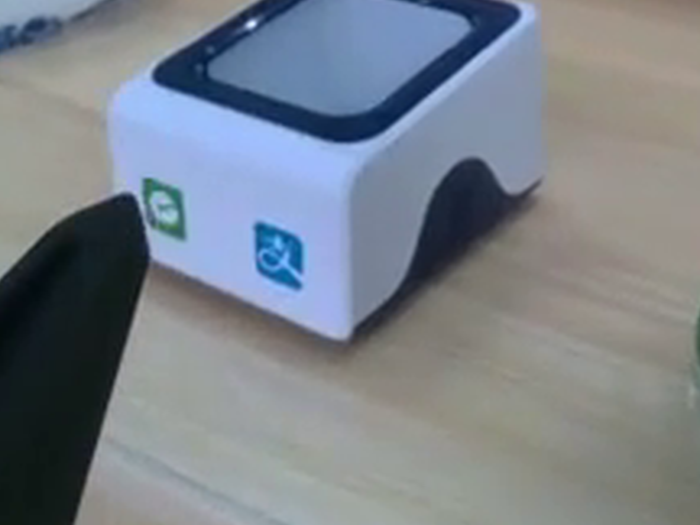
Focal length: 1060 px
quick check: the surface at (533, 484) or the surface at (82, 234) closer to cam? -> The surface at (82, 234).
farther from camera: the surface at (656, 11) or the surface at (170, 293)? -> The surface at (656, 11).
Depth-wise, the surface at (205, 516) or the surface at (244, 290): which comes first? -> The surface at (205, 516).
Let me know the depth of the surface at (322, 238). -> 29.6 centimetres.
